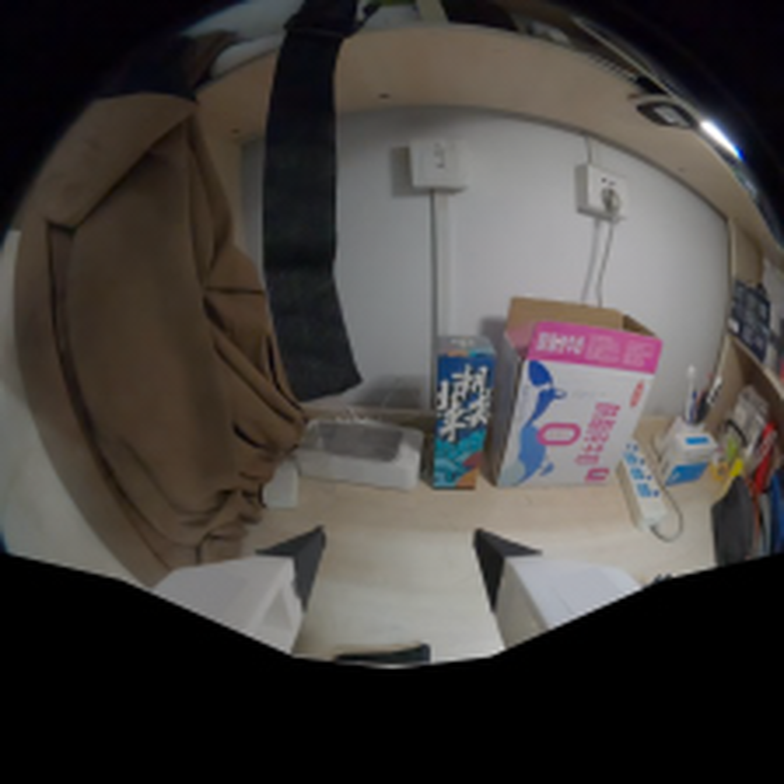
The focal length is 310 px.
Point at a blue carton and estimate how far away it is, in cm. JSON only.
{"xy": [467, 365], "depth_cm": 35.5}
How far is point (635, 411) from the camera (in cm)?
34.9
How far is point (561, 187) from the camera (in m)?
0.36
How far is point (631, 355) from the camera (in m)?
0.31
